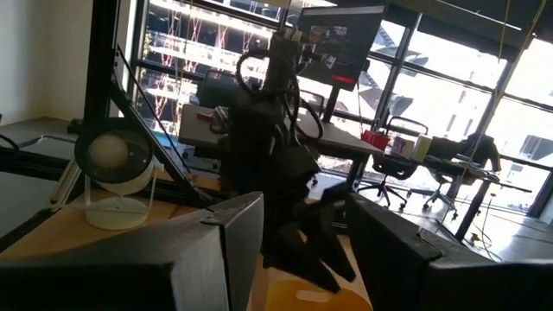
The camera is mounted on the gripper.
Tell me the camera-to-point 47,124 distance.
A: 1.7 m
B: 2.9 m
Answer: B
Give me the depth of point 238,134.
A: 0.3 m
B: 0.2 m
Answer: A
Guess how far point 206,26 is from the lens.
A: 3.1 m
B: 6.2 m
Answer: A
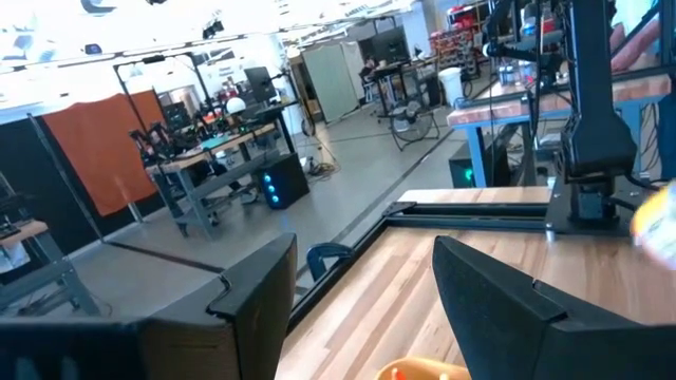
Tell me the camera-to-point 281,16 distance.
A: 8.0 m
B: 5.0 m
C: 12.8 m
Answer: B
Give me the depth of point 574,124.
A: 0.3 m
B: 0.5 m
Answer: B
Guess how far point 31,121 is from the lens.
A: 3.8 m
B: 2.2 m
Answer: A
